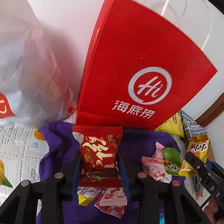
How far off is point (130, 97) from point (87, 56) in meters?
0.109

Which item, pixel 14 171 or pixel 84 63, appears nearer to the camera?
pixel 14 171

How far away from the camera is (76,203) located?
14.9cm

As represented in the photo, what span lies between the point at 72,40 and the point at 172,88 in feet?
0.748

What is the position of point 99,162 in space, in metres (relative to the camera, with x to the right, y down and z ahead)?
(-0.011, 0.046, 0.099)

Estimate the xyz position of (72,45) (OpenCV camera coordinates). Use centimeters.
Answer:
(-8.3, -15.2, 21.8)

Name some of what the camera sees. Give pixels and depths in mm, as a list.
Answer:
- white plastic bag (8, 69): 86 mm
- red foil snack packet (100, 153): 103 mm
- red paper carrier bag (140, 72): 175 mm
- green sachet (170, 161): 247 mm
- purple towel (56, 144): 179 mm
- pale pink packet (113, 199): 131 mm

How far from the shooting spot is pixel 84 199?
0.482 feet

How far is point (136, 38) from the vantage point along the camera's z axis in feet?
0.423

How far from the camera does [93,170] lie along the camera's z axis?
0.098 m

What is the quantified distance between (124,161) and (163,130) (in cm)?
28.9

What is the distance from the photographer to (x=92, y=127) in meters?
0.122

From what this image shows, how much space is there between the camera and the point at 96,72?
168 millimetres

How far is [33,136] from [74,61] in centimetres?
19.9

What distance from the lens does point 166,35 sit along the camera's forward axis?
122mm

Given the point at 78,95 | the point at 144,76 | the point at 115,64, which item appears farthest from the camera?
the point at 78,95

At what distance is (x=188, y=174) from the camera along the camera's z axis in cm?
15.9

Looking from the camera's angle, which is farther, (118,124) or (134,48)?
(118,124)
